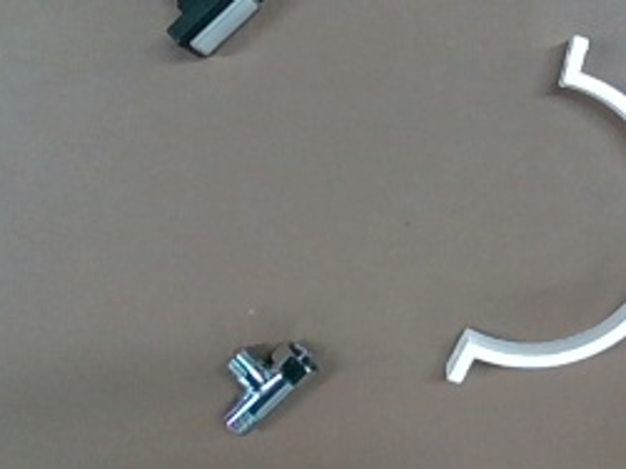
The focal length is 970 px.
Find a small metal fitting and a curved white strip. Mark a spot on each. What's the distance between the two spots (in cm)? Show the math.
Small metal fitting: pixel (268, 377), depth ≈ 52.6 cm
Curved white strip: pixel (477, 345), depth ≈ 51.8 cm
Gap in the image plane ≈ 11.5 cm
Depth gap = 52.6 - 51.8 = 0.8 cm
Total distance = √(gap in the image plane² + depth gap²) = √(11.5² + 0.8²) = 11.5 cm
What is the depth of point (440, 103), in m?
0.521
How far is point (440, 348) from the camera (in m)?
0.536
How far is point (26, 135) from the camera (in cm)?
53.2
